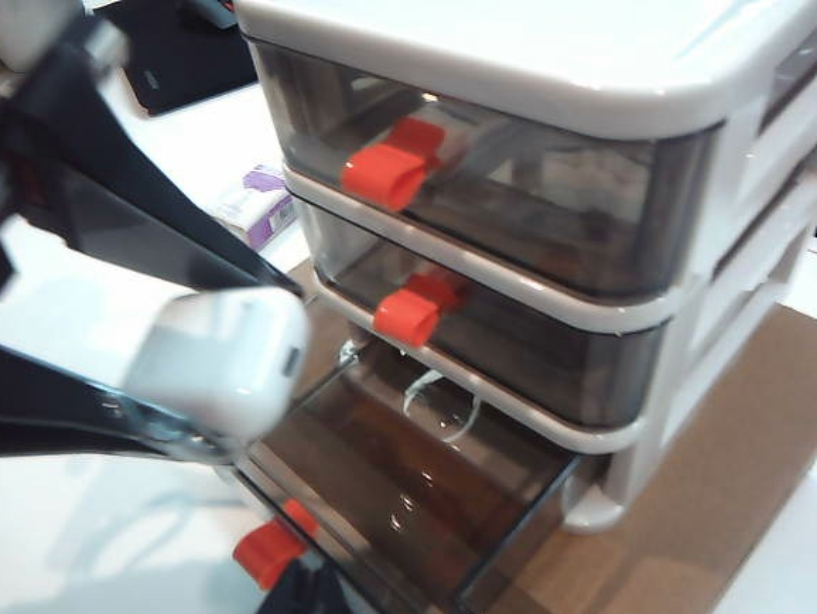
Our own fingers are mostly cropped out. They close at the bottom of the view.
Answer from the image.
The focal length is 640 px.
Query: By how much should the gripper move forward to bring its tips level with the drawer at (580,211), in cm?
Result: 6.9
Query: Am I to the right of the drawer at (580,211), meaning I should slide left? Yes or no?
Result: no
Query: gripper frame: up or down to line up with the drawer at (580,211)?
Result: up
